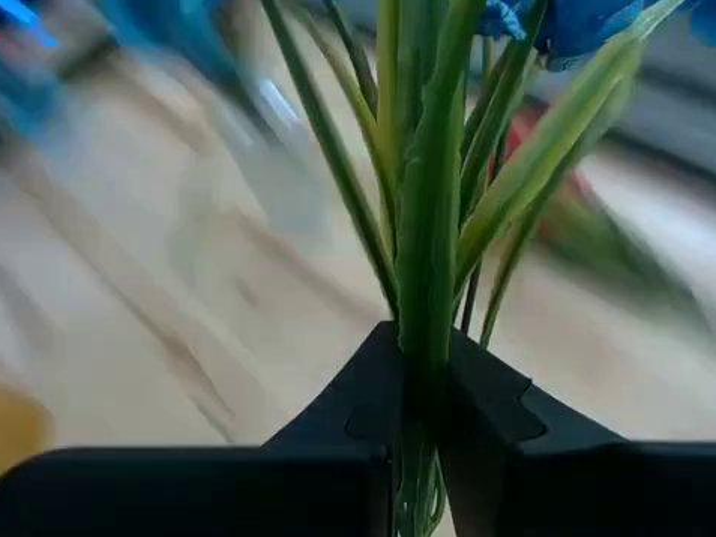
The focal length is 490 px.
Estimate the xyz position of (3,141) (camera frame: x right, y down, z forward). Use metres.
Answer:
(-0.397, -0.142, 0.555)

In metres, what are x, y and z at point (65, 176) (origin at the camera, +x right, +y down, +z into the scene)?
(-0.300, -0.095, 0.507)

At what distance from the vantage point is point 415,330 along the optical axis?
3.76 inches

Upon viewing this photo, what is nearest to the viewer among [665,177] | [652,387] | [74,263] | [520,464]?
[520,464]

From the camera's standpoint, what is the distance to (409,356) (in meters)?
0.092

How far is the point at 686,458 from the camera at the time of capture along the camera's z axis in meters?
0.034

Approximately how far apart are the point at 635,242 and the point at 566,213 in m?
0.054

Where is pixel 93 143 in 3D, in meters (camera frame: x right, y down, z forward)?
(-0.281, -0.133, 0.525)

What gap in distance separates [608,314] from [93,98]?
0.578 m

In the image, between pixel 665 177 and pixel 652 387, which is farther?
pixel 665 177

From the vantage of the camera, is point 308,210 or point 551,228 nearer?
point 551,228

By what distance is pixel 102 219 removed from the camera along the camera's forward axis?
1.528 ft

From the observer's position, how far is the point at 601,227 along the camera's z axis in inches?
13.33

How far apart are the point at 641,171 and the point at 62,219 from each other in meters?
0.521

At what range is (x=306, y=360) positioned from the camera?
14.08 inches

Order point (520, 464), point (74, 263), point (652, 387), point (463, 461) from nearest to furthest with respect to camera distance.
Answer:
point (520, 464) < point (463, 461) < point (652, 387) < point (74, 263)

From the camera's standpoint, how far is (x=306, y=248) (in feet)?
1.331

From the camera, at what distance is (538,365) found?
32.3 cm

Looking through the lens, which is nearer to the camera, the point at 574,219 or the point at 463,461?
the point at 463,461

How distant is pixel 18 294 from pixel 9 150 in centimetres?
20.4

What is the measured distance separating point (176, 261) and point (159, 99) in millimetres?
223

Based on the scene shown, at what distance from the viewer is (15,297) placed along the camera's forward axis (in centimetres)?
43.8

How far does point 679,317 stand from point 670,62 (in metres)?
0.249
